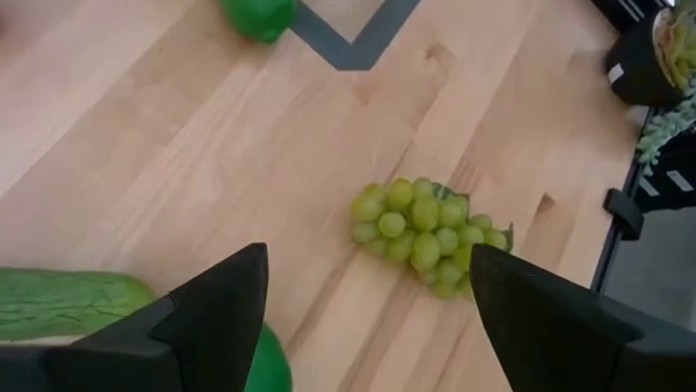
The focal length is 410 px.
Which one is closer to the lens, the spot at <43, 197> or the green cucumber seen at <30, 303>, in this image?
green cucumber seen at <30, 303>

Estimate how far from the lens the spot at <371, 197> is. Report lengths in centimeters.
26.9

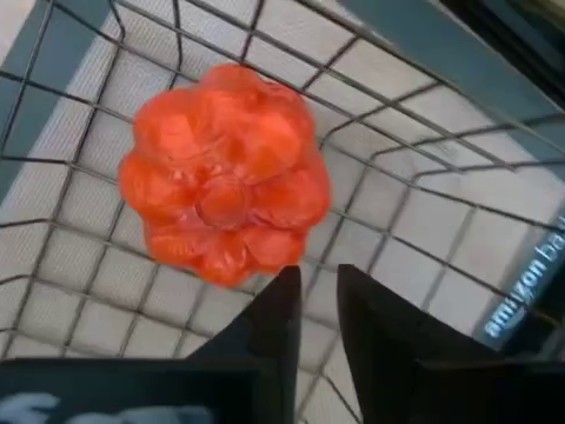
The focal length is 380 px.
Which one is closer to the lens, the red-orange ribbed fruit seen at <226, 190> or the spot at <479, 84>, in this image?
red-orange ribbed fruit seen at <226, 190>

Estimate how far from the lens the spot at <496, 66> is. Report lengths in centimeters.
18.8

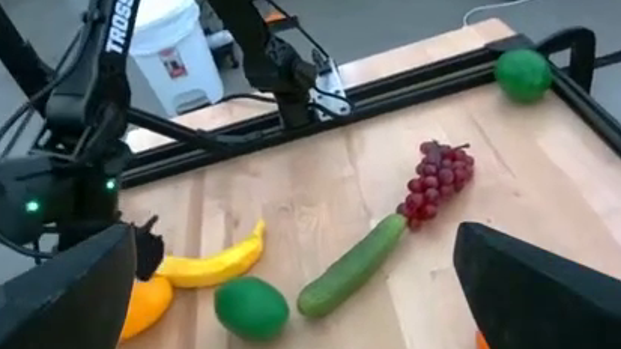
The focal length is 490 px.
Which one is closer to the lens, the yellow banana seen at <214, 264> or the spot at <409, 133>, in this image?
yellow banana seen at <214, 264>

Estimate how far from the lens the spot at <124, 206> is. Report lengths in centimeters.
79.1

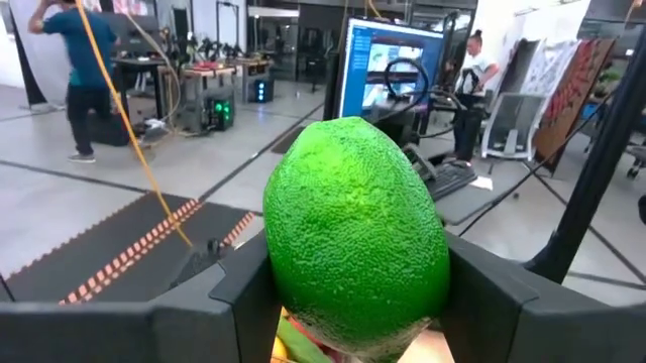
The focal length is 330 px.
Which one is closer to the lens, the lime seen at <355, 234> or the spot at <525, 246>, in this image?
lime seen at <355, 234>

Estimate how far from the lens the spot at <375, 291> is. Report lengths in centimeters.
7.4

